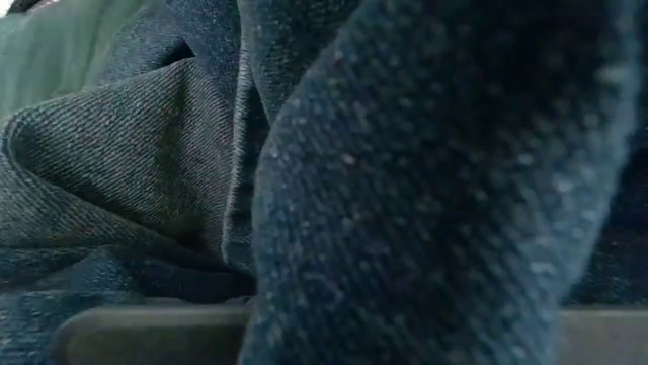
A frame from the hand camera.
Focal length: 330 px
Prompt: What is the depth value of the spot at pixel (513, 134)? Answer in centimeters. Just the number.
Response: 5

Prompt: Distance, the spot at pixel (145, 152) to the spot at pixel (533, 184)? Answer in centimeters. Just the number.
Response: 13

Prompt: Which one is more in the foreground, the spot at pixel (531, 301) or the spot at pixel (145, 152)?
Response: spot at pixel (531, 301)

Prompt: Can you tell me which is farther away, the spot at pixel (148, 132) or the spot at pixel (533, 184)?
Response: spot at pixel (148, 132)

